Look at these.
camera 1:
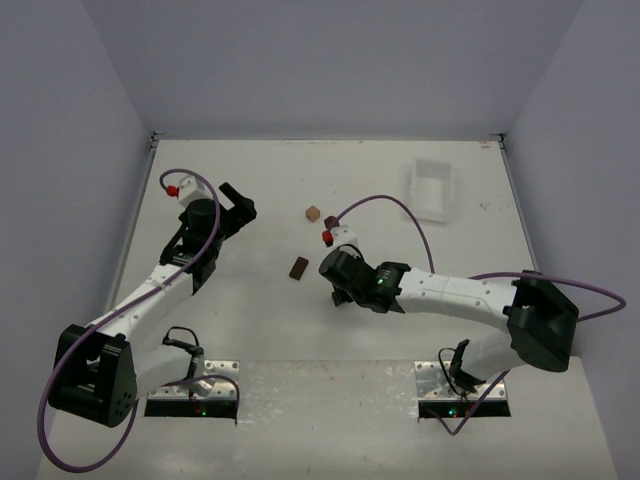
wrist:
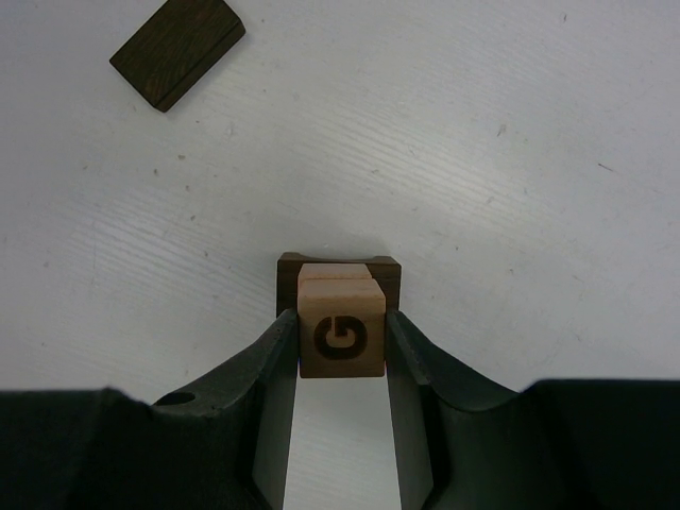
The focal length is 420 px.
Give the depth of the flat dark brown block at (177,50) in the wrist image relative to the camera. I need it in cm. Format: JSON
{"estimate_cm": 19.0}
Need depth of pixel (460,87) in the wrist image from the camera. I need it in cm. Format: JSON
{"estimate_cm": 20.4}
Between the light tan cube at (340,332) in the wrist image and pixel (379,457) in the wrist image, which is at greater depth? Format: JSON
{"estimate": "pixel (379,457) in the wrist image"}
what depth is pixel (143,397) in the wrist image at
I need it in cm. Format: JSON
{"estimate_cm": 22.1}
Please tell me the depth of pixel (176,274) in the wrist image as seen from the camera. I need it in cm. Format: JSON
{"estimate_cm": 21.2}
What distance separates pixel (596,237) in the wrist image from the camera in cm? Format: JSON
{"estimate_cm": 22.6}
